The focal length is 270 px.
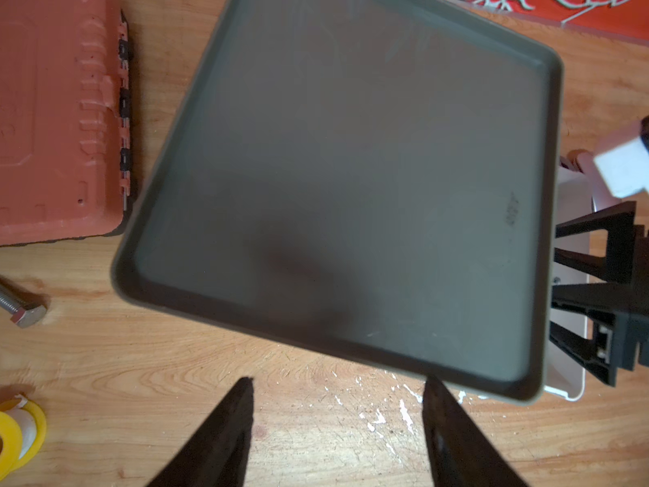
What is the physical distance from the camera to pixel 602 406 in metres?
0.361

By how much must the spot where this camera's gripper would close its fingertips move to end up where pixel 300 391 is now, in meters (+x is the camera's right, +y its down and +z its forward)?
(-0.031, 0.108, 0.219)

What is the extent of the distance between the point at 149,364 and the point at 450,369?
30.5cm

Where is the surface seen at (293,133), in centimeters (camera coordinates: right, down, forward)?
(-1.5, -5.3, 13.9)

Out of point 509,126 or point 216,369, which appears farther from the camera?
point 216,369

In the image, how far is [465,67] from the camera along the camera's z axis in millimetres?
162

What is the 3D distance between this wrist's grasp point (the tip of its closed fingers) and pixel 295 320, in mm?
37

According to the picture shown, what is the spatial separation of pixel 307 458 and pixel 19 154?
0.399 m

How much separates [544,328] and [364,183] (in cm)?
11.6

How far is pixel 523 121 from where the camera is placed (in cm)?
16.0

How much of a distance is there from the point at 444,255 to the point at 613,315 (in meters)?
0.130

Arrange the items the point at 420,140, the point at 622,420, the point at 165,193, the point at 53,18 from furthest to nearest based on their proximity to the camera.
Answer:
the point at 622,420 > the point at 53,18 > the point at 420,140 > the point at 165,193

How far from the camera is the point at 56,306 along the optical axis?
298 mm

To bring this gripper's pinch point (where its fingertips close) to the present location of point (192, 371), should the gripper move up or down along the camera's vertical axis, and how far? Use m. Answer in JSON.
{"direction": "down", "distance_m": 0.081}

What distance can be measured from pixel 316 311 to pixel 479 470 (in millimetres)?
79

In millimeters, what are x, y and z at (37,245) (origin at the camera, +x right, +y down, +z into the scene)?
(-304, 2, 304)

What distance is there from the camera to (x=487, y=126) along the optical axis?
6.15 inches

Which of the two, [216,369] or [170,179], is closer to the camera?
[170,179]

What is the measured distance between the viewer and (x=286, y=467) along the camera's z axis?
0.989ft

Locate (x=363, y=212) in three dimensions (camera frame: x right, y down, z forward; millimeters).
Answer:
(20, -15, 137)

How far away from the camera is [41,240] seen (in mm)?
273

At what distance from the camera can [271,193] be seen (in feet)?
0.436

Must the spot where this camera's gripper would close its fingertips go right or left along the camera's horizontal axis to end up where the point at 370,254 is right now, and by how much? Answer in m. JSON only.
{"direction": "right", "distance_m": 0.019}

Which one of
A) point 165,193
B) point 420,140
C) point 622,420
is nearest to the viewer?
point 165,193

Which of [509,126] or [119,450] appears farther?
[119,450]

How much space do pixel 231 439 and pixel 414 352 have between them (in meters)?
0.086

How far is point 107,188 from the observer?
0.273 m
